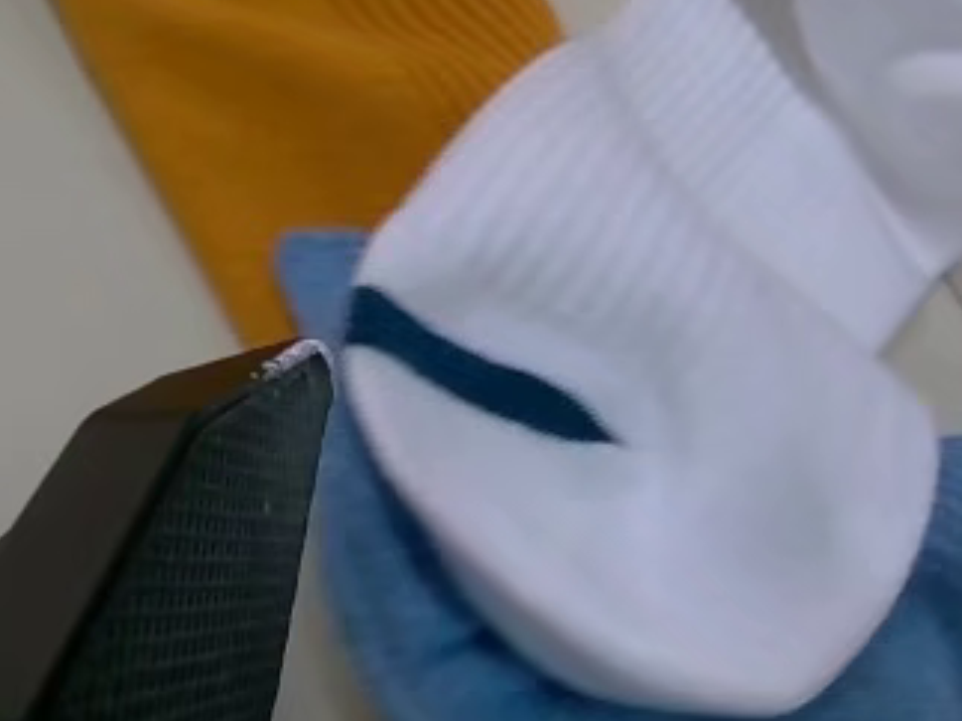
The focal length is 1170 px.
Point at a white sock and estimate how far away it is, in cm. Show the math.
Pixel: (701, 561)
Opposite edges: (414, 195), (845, 664)
Apparent size = √((845 − 414)² + (664 − 195)²) = 637 px
Real size ≈ 7.5 cm
Depth = focal length × real size / apparent size = 1170 × 7.5 / 637 = 13.8 cm
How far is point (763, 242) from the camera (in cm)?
21.0
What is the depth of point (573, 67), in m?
0.17
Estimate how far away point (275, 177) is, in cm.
15.7
